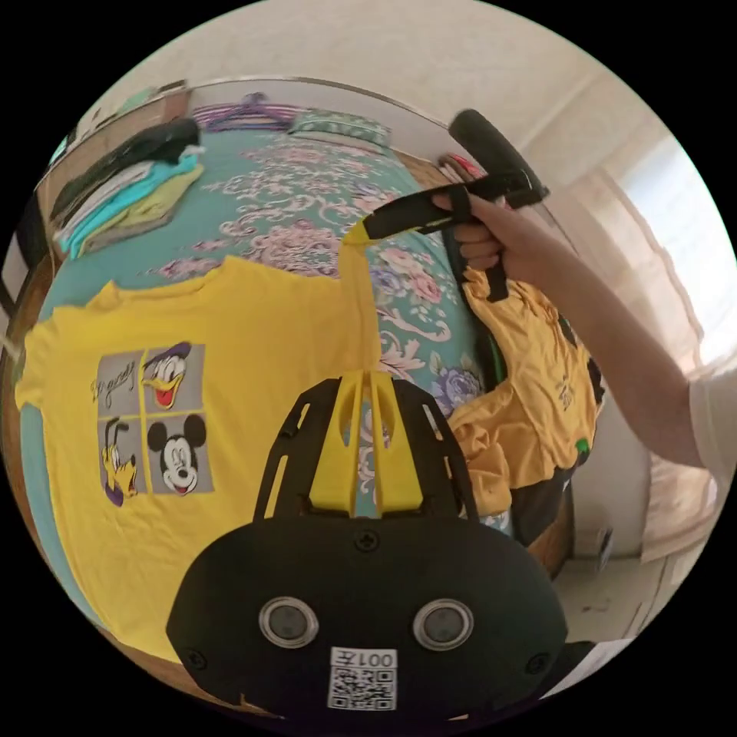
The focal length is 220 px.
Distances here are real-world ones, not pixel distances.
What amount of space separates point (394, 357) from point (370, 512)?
233mm

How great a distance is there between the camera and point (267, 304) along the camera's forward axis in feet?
0.960

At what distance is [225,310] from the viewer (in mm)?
263

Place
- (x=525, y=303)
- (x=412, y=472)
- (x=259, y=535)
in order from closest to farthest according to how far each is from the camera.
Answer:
(x=259, y=535)
(x=412, y=472)
(x=525, y=303)

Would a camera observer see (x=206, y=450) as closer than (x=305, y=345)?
Yes

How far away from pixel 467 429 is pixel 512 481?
0.513 feet

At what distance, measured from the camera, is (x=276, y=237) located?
0.356 metres

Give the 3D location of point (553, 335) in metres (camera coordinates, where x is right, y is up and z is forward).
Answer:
(0.621, 0.137, 0.584)

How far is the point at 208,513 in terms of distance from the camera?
173mm

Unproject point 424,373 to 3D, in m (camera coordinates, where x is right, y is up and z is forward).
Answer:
(0.089, 0.004, 0.365)

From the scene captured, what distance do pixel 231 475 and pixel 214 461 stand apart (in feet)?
0.086

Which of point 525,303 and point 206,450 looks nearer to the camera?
point 206,450

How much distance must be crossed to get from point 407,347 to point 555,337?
2.027 ft

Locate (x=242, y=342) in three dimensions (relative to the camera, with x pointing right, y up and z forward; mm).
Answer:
(-178, 46, 260)

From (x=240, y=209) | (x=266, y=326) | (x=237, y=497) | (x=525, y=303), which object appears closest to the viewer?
(x=237, y=497)

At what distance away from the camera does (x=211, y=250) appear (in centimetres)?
29.3

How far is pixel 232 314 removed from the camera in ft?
0.875

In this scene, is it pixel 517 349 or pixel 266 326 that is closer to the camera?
pixel 266 326

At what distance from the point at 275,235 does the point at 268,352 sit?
273mm

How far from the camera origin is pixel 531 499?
32.0cm

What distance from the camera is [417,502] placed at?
61mm

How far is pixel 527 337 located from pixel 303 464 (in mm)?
512

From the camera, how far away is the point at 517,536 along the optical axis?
0.970 feet
